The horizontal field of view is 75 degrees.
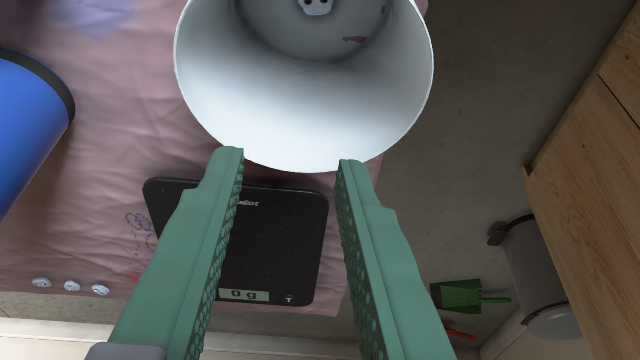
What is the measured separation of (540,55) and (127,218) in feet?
3.38

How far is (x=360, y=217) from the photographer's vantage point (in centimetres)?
12.6

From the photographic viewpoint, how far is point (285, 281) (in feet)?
1.58

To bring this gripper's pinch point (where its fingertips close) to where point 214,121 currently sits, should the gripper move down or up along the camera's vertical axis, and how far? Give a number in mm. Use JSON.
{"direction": "up", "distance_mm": 27}

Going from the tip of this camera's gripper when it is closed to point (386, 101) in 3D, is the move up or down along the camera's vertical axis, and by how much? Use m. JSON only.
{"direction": "up", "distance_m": 0.041}

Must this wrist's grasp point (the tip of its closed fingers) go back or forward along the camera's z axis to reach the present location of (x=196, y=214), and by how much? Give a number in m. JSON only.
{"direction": "back", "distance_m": 0.054}

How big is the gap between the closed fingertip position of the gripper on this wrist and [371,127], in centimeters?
8.3

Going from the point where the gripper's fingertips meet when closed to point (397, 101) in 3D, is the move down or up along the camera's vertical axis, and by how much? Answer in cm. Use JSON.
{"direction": "up", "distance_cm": 3.9}

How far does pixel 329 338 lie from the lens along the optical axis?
7.691 feet

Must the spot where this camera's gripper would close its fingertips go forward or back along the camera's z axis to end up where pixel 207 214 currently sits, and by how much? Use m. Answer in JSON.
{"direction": "back", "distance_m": 0.053}

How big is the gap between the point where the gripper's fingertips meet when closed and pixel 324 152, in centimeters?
7.4

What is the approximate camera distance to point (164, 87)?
314 millimetres

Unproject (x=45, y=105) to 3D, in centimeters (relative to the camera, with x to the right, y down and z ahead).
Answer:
(-19.1, -5.2, 29.1)

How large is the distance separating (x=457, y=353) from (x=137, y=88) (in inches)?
97.92

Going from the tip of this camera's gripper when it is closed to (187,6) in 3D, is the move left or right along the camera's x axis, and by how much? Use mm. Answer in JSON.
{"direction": "left", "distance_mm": 40}

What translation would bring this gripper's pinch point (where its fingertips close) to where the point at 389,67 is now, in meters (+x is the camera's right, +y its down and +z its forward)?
(0.053, -0.062, 0.077)

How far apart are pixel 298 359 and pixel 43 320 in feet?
4.62

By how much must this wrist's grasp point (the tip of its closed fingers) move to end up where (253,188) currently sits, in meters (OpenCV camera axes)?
(-0.046, 0.011, 0.200)

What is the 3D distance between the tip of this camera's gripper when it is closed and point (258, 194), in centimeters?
21.0

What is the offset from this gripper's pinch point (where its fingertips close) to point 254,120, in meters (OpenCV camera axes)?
(-0.026, -0.031, 0.075)
